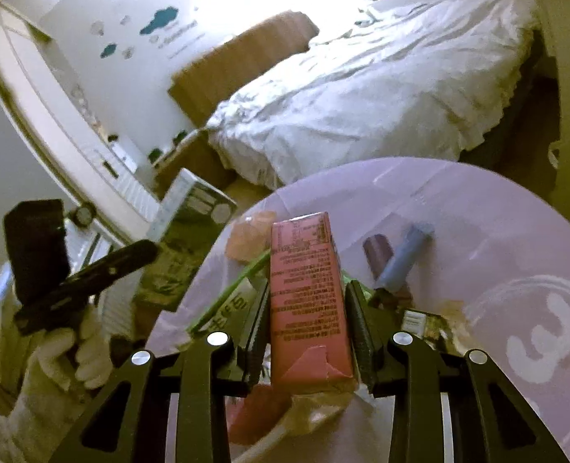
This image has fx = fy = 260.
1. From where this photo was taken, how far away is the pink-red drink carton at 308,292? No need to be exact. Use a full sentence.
Looking through the camera, the pink-red drink carton at 308,292 is about 4 inches away.
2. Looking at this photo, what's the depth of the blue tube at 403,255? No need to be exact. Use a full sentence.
The blue tube at 403,255 lies at roughly 8 inches from the camera.
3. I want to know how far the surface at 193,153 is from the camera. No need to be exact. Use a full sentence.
The image puts the surface at 193,153 at a depth of 74 inches.
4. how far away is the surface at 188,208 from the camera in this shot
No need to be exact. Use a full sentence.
In camera coordinates, the surface at 188,208 has a depth of 7 inches.
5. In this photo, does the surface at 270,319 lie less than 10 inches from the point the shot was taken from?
yes
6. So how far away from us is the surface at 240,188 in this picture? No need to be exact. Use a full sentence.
The estimated depth of the surface at 240,188 from the camera is 75 inches.
